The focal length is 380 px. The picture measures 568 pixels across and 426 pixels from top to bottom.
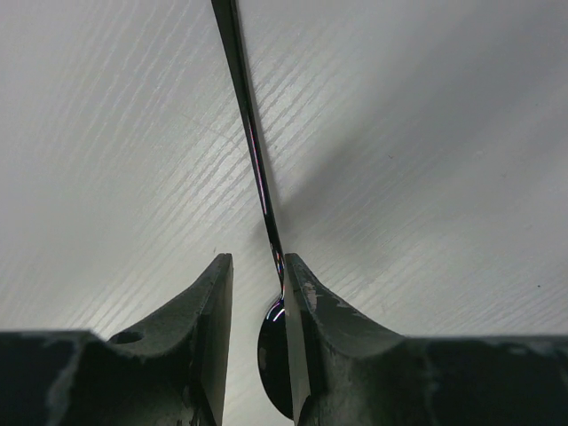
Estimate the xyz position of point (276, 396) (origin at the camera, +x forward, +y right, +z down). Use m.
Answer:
(0.178, -0.004, 0.086)

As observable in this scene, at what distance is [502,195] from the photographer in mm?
143

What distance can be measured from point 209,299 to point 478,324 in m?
0.120

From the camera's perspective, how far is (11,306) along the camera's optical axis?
20.8 cm

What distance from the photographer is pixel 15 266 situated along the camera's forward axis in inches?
7.80

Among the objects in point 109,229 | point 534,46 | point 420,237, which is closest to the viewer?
point 534,46

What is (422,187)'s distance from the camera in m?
0.147

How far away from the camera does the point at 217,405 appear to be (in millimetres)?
99

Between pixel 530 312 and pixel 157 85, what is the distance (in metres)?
0.174

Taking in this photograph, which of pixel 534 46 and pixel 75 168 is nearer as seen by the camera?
pixel 534 46

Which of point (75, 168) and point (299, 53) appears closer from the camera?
point (299, 53)

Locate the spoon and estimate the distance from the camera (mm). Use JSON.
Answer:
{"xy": [253, 151], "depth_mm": 153}

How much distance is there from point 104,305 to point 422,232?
0.521ft

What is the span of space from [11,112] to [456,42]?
18.8 centimetres

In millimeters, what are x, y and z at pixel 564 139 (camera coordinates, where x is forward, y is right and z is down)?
(134, 94, -25)

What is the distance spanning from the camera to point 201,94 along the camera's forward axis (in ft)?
0.497

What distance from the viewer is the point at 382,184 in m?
0.150

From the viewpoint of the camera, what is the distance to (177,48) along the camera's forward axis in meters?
0.148
